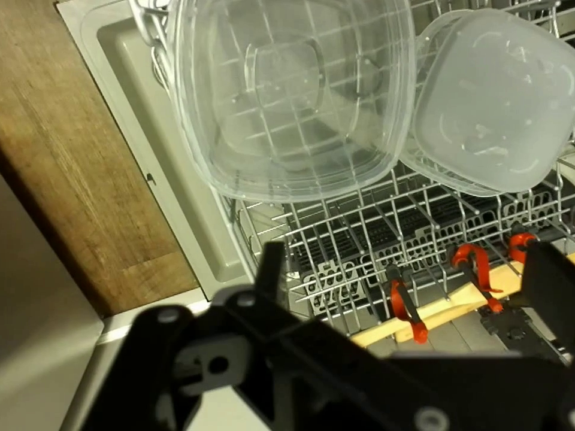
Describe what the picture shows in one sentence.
An open dishwasher holds clear and cloudy plastic containers in its wire rack, with a dark gripper in the foreground and a wooden floor to the left.

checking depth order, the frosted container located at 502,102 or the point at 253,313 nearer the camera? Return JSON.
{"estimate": "point at 253,313"}

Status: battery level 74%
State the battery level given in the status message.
74%

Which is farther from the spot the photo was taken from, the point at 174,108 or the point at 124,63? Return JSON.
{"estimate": "point at 124,63"}

